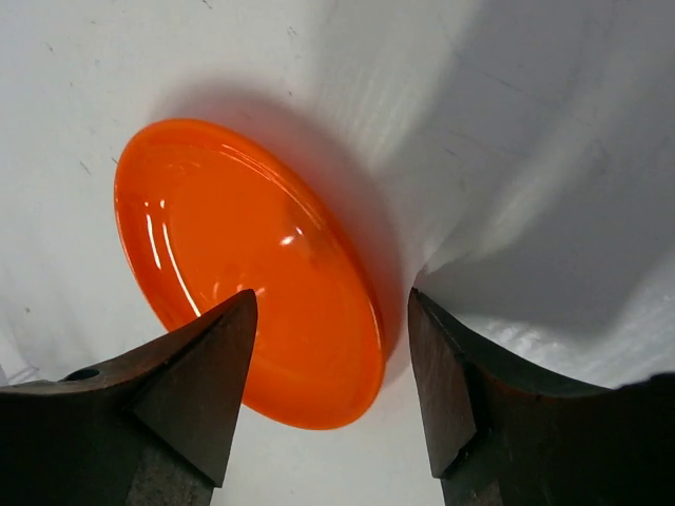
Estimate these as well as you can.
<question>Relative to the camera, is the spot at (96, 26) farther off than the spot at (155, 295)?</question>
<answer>nope</answer>
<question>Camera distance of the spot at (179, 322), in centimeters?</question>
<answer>About 22.5 cm from the camera.</answer>
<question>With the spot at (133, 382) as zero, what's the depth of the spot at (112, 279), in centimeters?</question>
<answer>Looks like 21.1 cm.</answer>
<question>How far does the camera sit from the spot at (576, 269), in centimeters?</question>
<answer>Depth: 11.3 cm.</answer>
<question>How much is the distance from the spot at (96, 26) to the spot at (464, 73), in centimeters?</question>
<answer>They're about 16.0 cm apart.</answer>
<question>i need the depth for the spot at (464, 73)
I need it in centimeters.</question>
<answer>It's 10.6 cm away.</answer>
